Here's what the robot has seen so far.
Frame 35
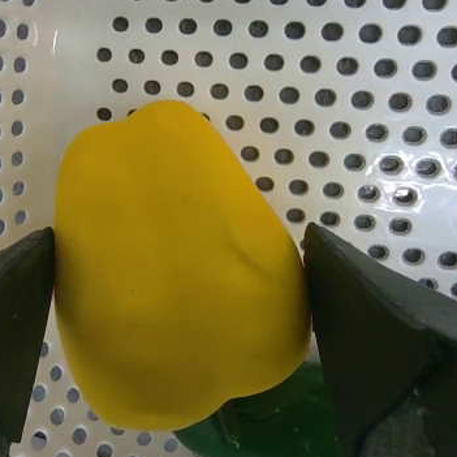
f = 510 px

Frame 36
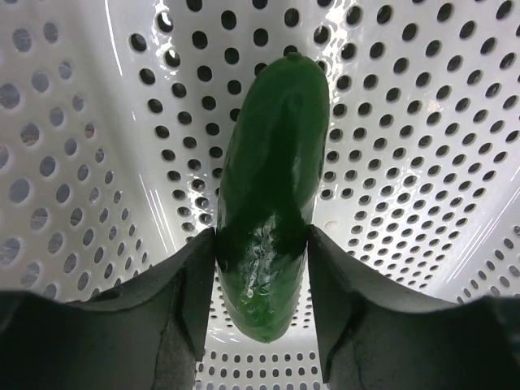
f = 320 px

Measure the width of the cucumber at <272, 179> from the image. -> About 3.7 cm, judging by the image.
